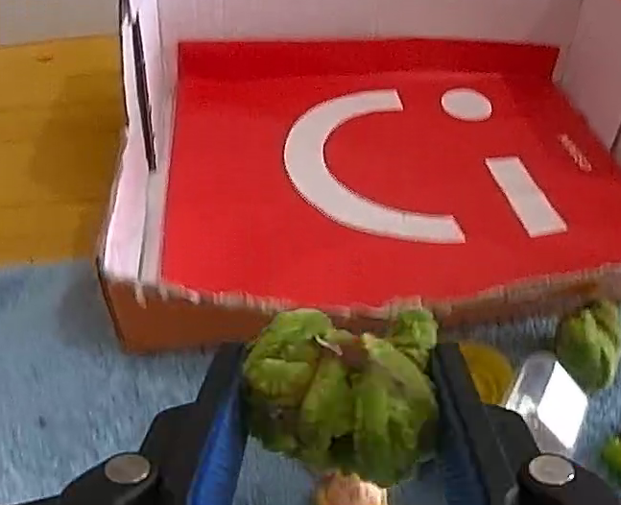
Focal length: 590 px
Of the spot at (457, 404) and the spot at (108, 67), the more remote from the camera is the spot at (108, 67).
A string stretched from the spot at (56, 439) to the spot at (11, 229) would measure 12.3 centimeters.
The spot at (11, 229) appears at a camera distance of 26.5 centimeters.
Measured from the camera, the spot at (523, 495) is 7.5 centimeters away.
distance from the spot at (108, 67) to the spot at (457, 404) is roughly 36.3 centimeters
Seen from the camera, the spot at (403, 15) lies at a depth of 34.4 centimeters.
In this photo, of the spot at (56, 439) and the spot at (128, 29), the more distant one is the spot at (128, 29).
